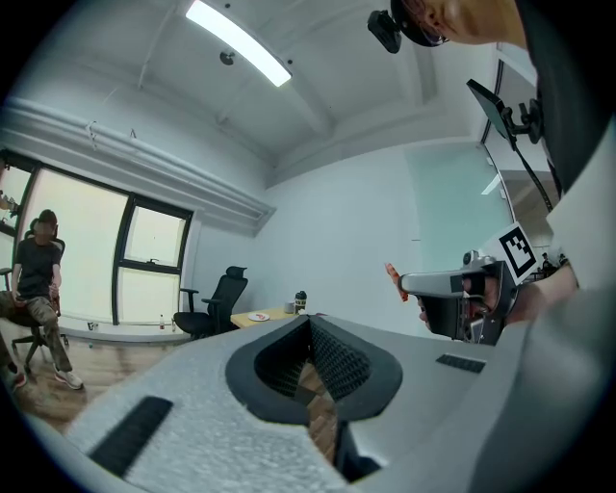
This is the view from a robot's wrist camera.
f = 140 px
line length point (272, 220) to point (283, 142) (m): 1.53
distance point (236, 244) to point (270, 203) (m): 0.90
distance camera to point (341, 183) (m): 1.67
viewer distance to point (272, 220) (m): 2.29
point (270, 203) behind point (271, 276) (depth) (m): 0.36
distance from camera to point (246, 258) (m): 2.38
estimated depth of point (283, 142) (m): 2.37
Euclidean point (341, 183)–point (271, 276) (m): 1.58
